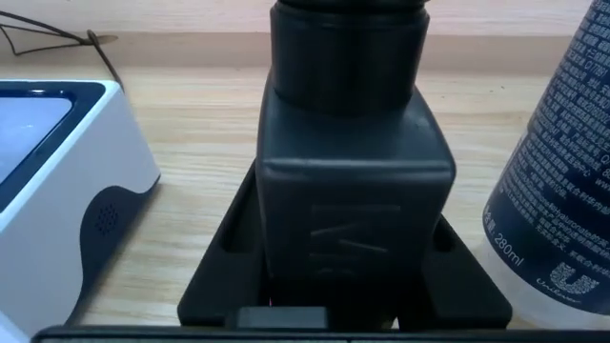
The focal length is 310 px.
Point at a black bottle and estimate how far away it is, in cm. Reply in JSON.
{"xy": [356, 165], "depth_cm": 5.6}
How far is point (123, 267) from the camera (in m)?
0.15
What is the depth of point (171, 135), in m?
0.24
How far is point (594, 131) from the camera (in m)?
0.09
